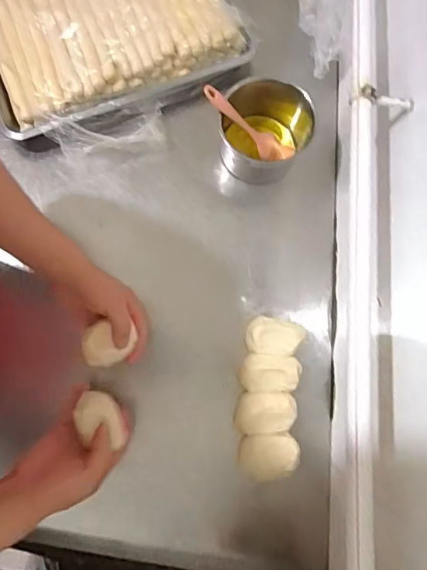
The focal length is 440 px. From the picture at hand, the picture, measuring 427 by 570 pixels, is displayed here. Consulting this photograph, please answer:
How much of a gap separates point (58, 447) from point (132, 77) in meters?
0.53

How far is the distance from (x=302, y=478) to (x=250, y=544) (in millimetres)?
104

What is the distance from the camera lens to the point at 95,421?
0.54 meters

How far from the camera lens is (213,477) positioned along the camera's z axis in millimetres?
689

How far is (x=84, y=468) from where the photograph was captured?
0.51 metres

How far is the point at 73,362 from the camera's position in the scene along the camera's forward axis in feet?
2.66

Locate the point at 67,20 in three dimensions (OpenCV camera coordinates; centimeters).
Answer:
(-24.0, -43.4, 64.1)

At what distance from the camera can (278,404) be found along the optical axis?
613 millimetres

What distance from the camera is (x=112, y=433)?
0.54 m

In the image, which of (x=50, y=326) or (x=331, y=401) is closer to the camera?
(x=331, y=401)

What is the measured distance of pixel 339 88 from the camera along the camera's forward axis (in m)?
0.72

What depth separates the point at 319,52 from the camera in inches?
26.26

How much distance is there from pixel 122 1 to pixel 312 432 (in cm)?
69.8

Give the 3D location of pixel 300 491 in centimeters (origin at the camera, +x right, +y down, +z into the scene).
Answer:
(10.6, 25.6, 65.3)

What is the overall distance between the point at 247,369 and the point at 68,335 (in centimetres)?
36.0

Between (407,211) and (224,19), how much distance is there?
434mm

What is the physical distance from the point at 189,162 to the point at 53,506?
1.585ft

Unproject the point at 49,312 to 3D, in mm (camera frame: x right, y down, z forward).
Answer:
(-305, 46, 813)

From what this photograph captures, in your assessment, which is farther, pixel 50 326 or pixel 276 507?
pixel 50 326

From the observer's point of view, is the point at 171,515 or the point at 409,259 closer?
the point at 171,515

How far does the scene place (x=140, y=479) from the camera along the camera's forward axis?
2.231 ft
